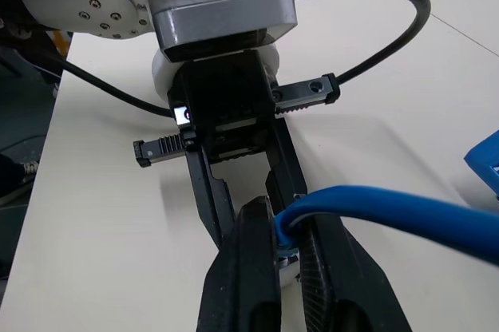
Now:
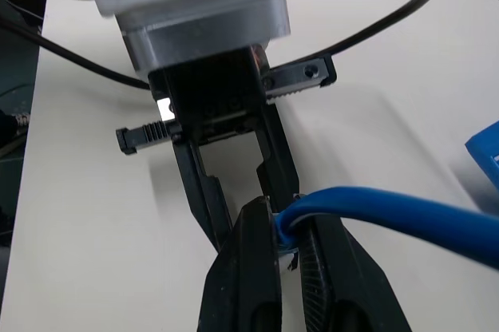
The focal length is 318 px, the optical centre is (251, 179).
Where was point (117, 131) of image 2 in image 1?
[134, 142]
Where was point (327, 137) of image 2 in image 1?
[332, 158]
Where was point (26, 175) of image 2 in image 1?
[42, 193]
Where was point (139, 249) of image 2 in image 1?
[150, 261]
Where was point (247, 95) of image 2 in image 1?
[260, 103]
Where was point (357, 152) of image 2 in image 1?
[362, 171]
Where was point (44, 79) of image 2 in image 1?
[65, 109]
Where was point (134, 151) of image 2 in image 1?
[149, 163]
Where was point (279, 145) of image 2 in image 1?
[290, 153]
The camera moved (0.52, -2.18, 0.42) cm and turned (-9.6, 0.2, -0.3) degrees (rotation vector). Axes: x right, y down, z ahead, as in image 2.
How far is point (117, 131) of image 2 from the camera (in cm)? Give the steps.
In image 1: (134, 142)
Lens distortion: small
With the camera's turn undone = (134, 142) rotated by (9.6, -0.2, 0.3) degrees = (129, 86)
Parallax in y = 86 − 131 = -45 px
Pixels from centre = 86 − 179 = -93 px
Depth = (focal length × move down − pixels from centre × move ahead) / parallax = (318 × (-2.18) − (-93) × 0.42) / (-45) = (-693.24 − (-39.06)) / (-45) = -654.18 / (-45) = 14.5 cm
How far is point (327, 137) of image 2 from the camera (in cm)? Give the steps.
In image 1: (332, 158)
Lens distortion: small
With the camera's turn undone = (332, 158) rotated by (9.6, -0.2, 0.3) degrees = (333, 104)
Parallax in y = 104 − 137 = -33 px
Pixels from centre = 104 − 179 = -75 px
Depth = (focal length × move down − pixels from centre × move ahead) / parallax = (318 × (-2.18) − (-75) × 0.42) / (-33) = (-693.24 − (-31.5)) / (-33) = -661.74 / (-33) = 20.1 cm
